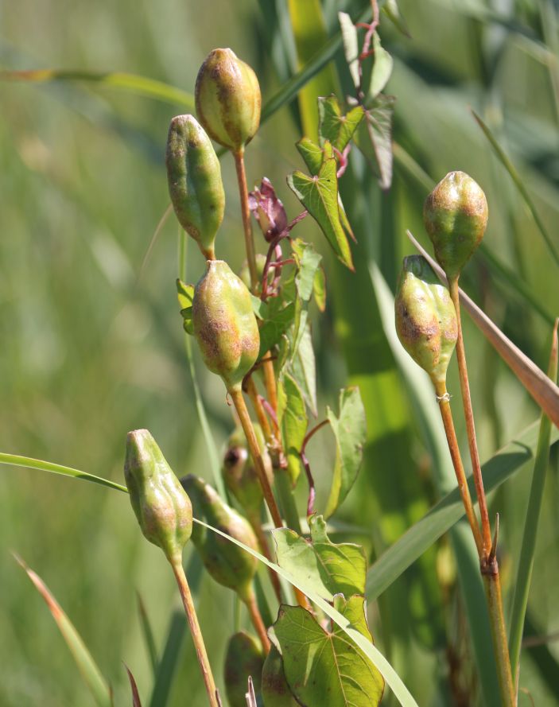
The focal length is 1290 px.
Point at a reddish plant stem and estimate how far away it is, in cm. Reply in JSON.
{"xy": [470, 423], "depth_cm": 34.4}
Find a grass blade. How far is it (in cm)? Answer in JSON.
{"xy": [338, 620], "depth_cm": 33.9}
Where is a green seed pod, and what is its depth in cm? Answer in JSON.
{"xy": [195, 182], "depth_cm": 35.7}
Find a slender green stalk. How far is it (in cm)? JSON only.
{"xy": [487, 532], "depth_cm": 35.0}
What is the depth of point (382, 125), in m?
0.395
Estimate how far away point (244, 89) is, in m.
0.363
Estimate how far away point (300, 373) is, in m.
0.378
